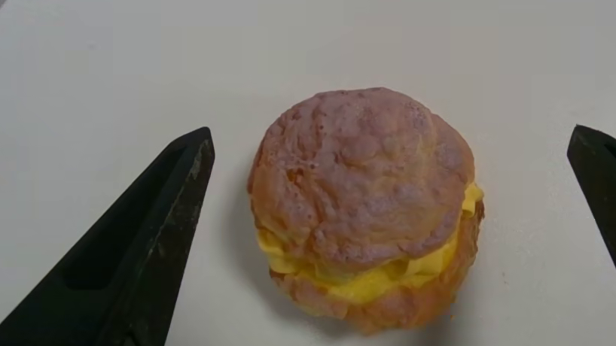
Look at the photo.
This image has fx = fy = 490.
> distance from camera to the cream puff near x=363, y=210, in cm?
12.2 centimeters
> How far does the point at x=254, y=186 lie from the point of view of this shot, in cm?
14.0 centimeters
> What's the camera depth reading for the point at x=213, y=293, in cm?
19.3 centimeters
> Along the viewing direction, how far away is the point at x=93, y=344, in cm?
6.8 centimeters
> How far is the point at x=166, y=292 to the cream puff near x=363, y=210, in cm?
5.1 centimeters
